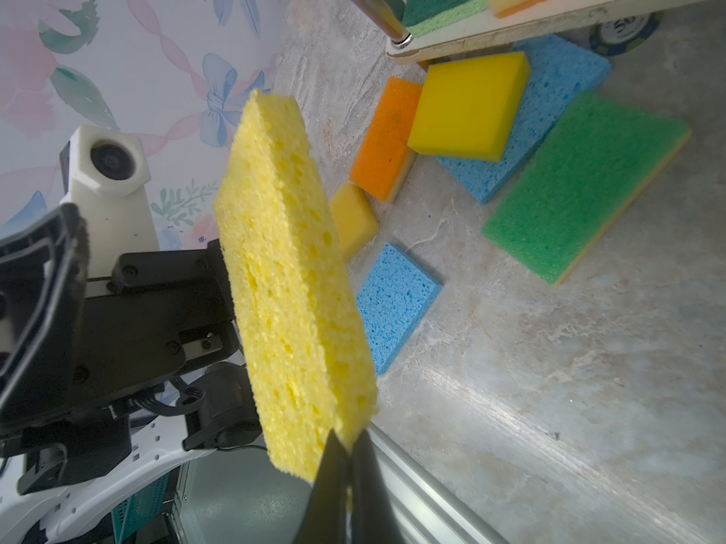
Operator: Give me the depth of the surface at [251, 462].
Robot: 51.7 cm.
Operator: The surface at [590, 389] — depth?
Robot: 23.0 cm.
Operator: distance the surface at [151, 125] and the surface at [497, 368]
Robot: 59.4 cm.
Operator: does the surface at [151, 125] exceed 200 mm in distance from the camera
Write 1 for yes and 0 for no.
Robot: 1
